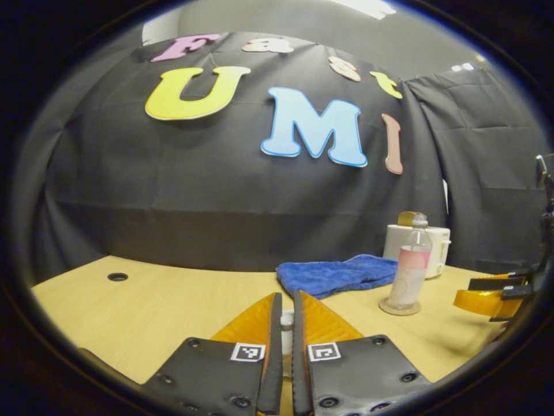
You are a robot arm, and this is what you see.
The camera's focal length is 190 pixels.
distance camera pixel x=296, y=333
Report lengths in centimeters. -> 7.4 cm.
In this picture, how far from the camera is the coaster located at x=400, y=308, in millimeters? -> 246 mm.
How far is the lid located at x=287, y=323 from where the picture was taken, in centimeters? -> 8.9 cm.
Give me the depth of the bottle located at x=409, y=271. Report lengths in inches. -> 9.5 in.
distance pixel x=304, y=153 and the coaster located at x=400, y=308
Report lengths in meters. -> 0.541 m.
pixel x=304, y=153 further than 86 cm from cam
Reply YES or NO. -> NO.
